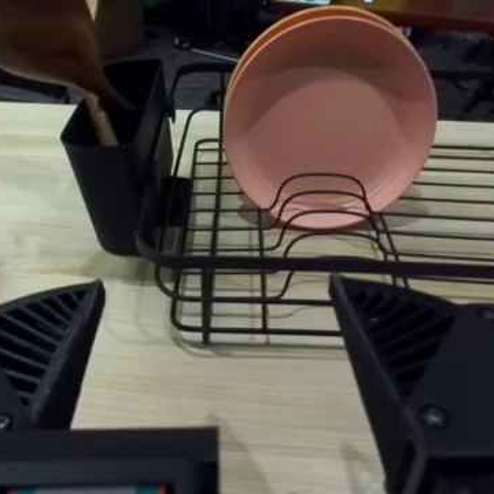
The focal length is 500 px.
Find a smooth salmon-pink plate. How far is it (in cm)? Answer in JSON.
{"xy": [331, 103], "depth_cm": 42.4}
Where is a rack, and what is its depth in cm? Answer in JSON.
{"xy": [493, 235], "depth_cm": 45.3}
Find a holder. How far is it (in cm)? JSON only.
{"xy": [124, 170], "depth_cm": 32.6}
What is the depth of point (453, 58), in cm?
289.0
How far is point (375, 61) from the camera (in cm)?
40.7
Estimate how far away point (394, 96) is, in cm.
41.8
